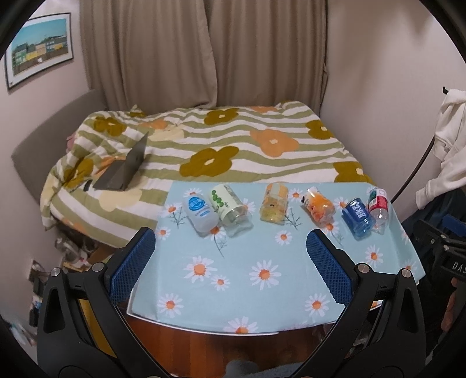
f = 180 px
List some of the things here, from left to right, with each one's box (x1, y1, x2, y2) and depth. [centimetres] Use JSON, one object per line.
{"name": "floral blanket", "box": [40, 101, 371, 247], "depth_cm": 100.9}
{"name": "laptop", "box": [93, 133, 149, 191], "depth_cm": 81.4}
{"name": "clear plastic bottle", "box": [183, 194, 219, 235], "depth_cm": 36.4}
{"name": "beige curtain", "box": [205, 0, 326, 114], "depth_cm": 120.5}
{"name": "clear plastic bottle", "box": [209, 184, 253, 237], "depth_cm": 37.6}
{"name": "yellow plastic bottle", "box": [260, 183, 288, 224], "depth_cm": 38.1}
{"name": "clear plastic bottle", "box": [301, 187, 336, 225], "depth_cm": 37.3}
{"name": "blue plastic bottle", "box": [342, 198, 376, 240], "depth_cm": 34.4}
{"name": "clear plastic bottle", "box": [368, 188, 389, 235], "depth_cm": 36.2}

